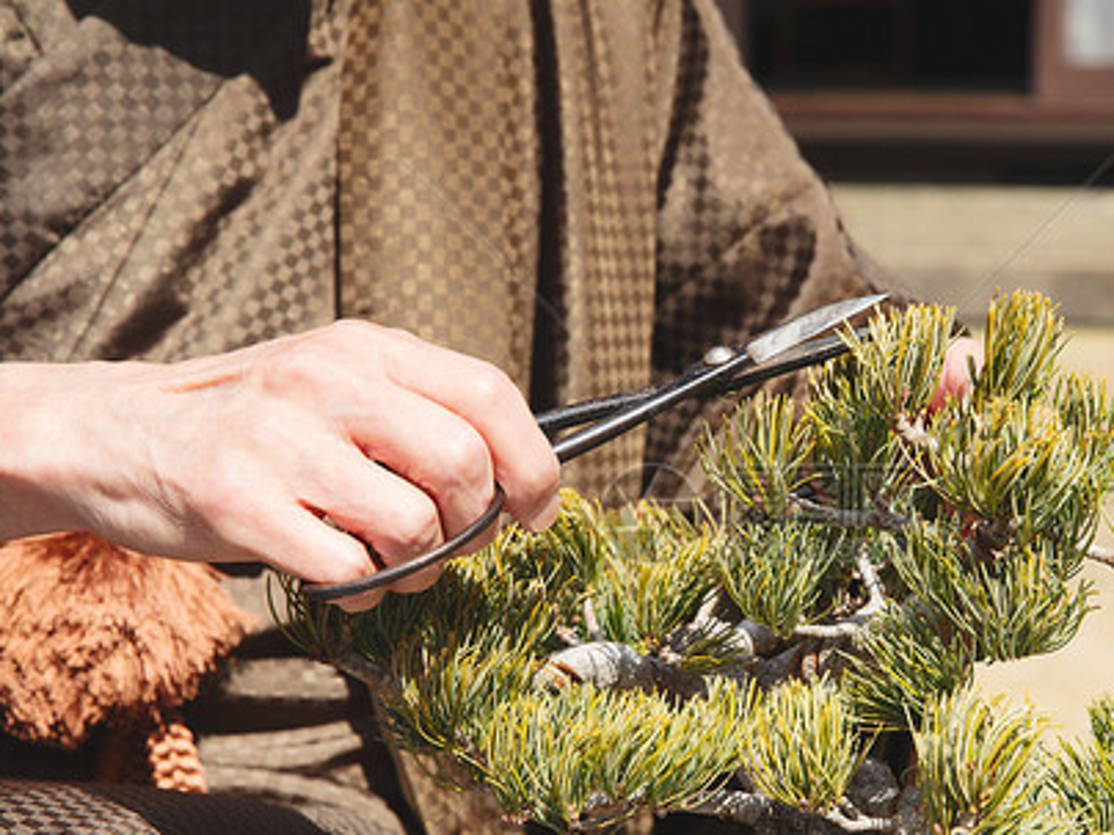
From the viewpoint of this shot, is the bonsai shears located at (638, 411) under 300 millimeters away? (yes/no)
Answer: no
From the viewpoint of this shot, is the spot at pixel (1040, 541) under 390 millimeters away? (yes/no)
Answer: no
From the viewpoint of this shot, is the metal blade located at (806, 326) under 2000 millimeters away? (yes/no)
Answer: yes
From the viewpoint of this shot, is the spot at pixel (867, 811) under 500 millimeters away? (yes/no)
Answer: no
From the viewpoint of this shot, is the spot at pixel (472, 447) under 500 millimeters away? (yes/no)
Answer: no
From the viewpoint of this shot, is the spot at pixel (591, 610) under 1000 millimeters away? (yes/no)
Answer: yes
